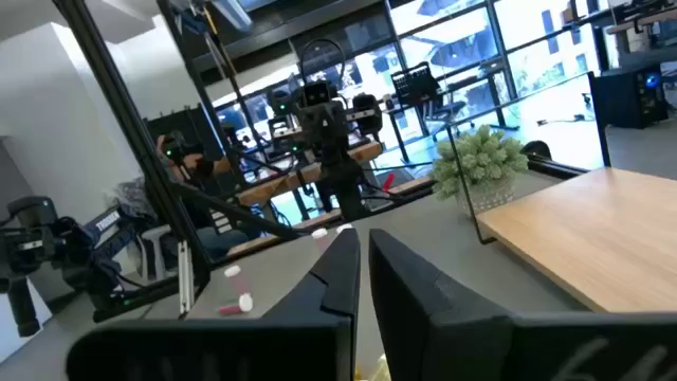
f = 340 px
| the spot at (x=185, y=92) distance to camera | 2.35 m. |
| the spot at (x=629, y=83) depth value | 2.51 m. |
| the spot at (x=406, y=41) vs the spot at (x=20, y=22) depth delta | 0.88 m. |
| camera-nearest of the spot at (x=81, y=114) and the spot at (x=306, y=305) | The spot at (x=306, y=305). |
| 3D distance between the spot at (x=81, y=114) and the spot at (x=306, y=305) | 3.04 m. |
